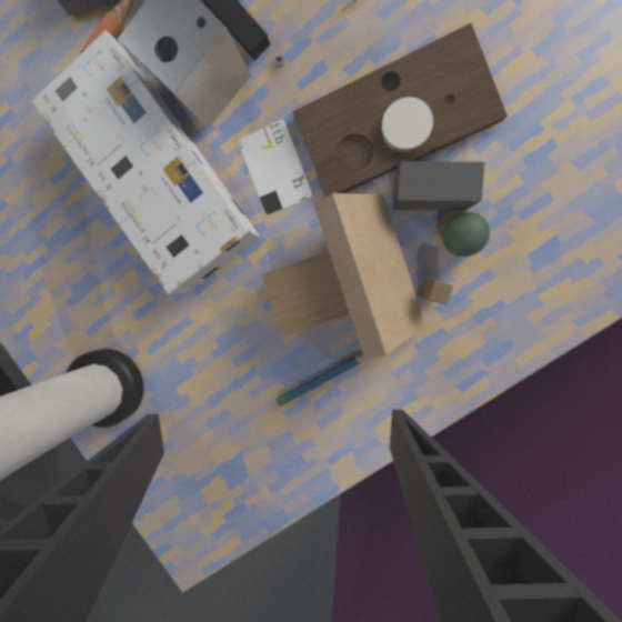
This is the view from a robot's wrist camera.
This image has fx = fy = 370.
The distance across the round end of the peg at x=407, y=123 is 0.047 m.
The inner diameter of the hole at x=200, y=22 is 0.009 m.
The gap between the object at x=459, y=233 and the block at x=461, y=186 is 0.005 m.
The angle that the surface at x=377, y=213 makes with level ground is 59 deg.
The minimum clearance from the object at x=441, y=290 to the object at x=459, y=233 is 0.030 m.
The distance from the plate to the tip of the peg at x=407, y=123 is 0.010 m.
